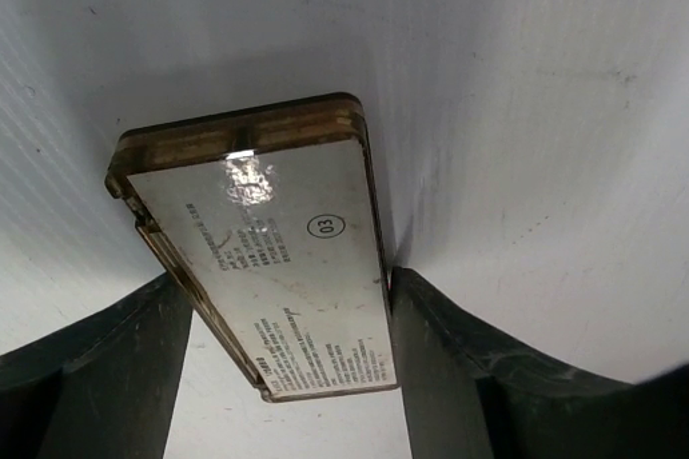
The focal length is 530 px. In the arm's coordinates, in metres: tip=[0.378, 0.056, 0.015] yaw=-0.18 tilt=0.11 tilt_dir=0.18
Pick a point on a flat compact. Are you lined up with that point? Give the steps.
Flat compact: at (277, 254)
Spot straight below the gripper: (289, 277)
Gap right in the image ≈ -0.002 m
Gap up in the image ≈ 0.027 m
Image right, in the arm's axes = (cos(yaw), sin(yaw)) = (cos(-0.18), sin(-0.18)) = (0.984, -0.179)
Image up, in the arm's axes = (-sin(yaw), cos(yaw)) = (0.179, 0.984)
Move = gap right × image right + gap up × image up = -0.002 × (0.984, -0.179) + 0.027 × (0.179, 0.984) = (0.003, 0.027) m
New position = tip + move = (0.378, 0.056) + (0.003, 0.027) = (0.381, 0.083) m
Distance to move = √(0.003² + 0.027²) = 0.027 m
Lined up (within 0.02 m)? 0.027 ≥ 0.02, so no
